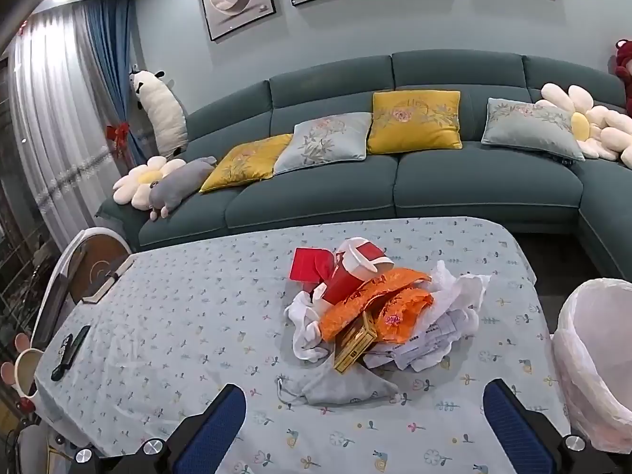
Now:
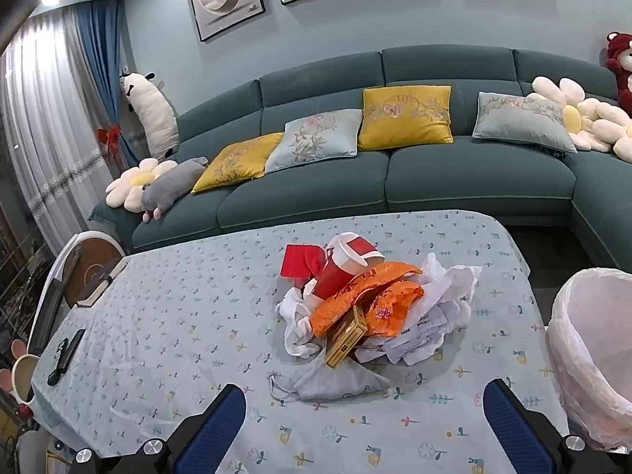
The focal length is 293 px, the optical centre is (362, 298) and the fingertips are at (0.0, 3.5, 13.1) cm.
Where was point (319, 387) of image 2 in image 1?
[327, 391]
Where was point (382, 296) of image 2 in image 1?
[392, 303]
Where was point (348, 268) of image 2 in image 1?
[358, 274]
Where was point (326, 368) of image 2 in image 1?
[335, 373]
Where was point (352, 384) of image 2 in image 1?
[360, 389]
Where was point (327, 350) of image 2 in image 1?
[336, 355]
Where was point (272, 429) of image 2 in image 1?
[279, 432]
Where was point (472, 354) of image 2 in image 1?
[479, 363]
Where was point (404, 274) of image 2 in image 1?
[413, 281]
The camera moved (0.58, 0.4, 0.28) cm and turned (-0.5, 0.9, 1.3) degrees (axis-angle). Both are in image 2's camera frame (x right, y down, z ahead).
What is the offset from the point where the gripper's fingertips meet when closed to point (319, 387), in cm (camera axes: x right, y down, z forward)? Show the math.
In image 1: (327, 391)
Lens distortion: small
Corrected for the turn = (327, 391) rotated by (0.5, -0.9, -1.3) degrees = (325, 389)
Disparity in x = 325 - 319 = 6 px, too small to triangulate
Depth by eye ≈ 30.5 cm
Right of the camera ≈ -4.6 cm
Down from the camera ≈ 9.6 cm
Offset = (right, down, depth) - fingertips = (-4.6, 9.6, 30.5) - (0.0, 3.5, 13.1) = (-4.6, 6.1, 17.4) cm
Between the fingers? no
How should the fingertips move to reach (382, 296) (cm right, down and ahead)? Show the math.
In image 1: (392, 303)
Lens distortion: small
Corrected for the turn = (392, 303) rotated by (0.5, -0.9, -1.3) degrees = (387, 300)
Disparity in x = 387 - 382 = 5 px, too small to triangulate
Depth by eye ≈ 30.6 cm
Right of the camera = (x - centre x) * depth / focal length = (382 - 362) * 30.6 / 293 = 2.1 cm
Down from the camera = (y - centre y) * depth / focal length = (296 - 298) * 30.6 / 293 = -0.2 cm
Offset = (right, down, depth) - fingertips = (2.1, -0.2, 30.6) - (0.0, 3.5, 13.1) = (2.1, -3.7, 17.5) cm
Between the fingers? no
